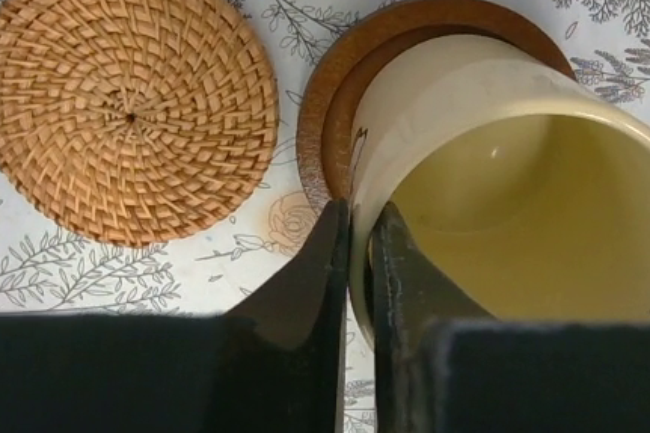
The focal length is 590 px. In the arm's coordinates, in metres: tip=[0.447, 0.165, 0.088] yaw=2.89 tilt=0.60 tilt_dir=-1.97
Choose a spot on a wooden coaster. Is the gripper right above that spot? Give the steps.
Wooden coaster: at (398, 27)
Where the gripper would land: (347, 142)
Error right in the picture ≈ 0.019 m
Error up in the picture ≈ 0.040 m
Picture right, in the arm's axes = (cos(yaw), sin(yaw)) = (cos(2.89), sin(2.89)) = (-0.969, 0.249)
Picture up, in the arm's axes = (-sin(yaw), cos(yaw)) = (-0.249, -0.969)
Move = error right × picture right + error up × picture up = 0.019 × (-0.969, 0.249) + 0.040 × (-0.249, -0.969) = (-0.028, -0.034) m
Goal = tip + move = (0.447, 0.165) + (-0.028, -0.034) = (0.419, 0.131) m
Distance to move = √((-0.028)² + (-0.034)²) = 0.044 m
Lined up (within 0.02 m)? 0.044 ≥ 0.02, so no
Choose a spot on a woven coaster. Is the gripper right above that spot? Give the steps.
Woven coaster: at (124, 88)
Where the gripper would land: (347, 142)
Error right in the picture ≈ -0.078 m
Error up in the picture ≈ 0.020 m
Picture right, in the arm's axes = (cos(yaw), sin(yaw)) = (cos(2.89), sin(2.89)) = (-0.969, 0.249)
Picture up, in the arm's axes = (-sin(yaw), cos(yaw)) = (-0.249, -0.969)
Move = error right × picture right + error up × picture up = -0.078 × (-0.969, 0.249) + 0.020 × (-0.249, -0.969) = (0.071, -0.039) m
Goal = tip + move = (0.447, 0.165) + (0.071, -0.039) = (0.518, 0.126) m
Distance to move = √(0.071² + (-0.039)²) = 0.081 m
Lined up (within 0.02 m)? 0.081 ≥ 0.02, so no
